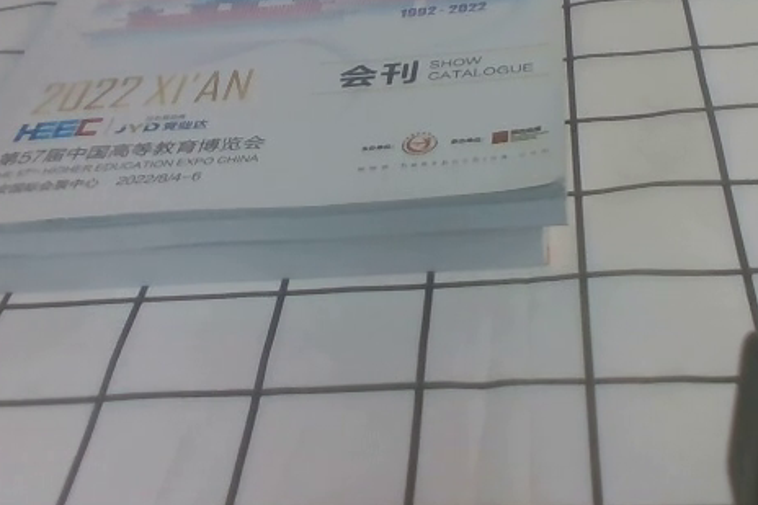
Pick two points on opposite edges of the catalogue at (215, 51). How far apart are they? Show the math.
Physical size ≈ 23.9 cm
Edge pixels: (18, 62), (562, 34)
Size in pixels = √((562 − 18)² + (62 − 34)²) = 545 px
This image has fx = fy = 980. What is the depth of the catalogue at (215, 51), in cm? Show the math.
Depth = focal length × physical size / size in pixels = 980 × 23.9 / 545 = 43.0 cm
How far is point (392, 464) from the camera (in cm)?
28.1
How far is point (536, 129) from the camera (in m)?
0.33
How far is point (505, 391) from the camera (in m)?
0.29
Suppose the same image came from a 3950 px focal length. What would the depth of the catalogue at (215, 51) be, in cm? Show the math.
Depth = focal length × physical size / size in pixels = 3950 × 23.9 / 545 = 173.2 cm
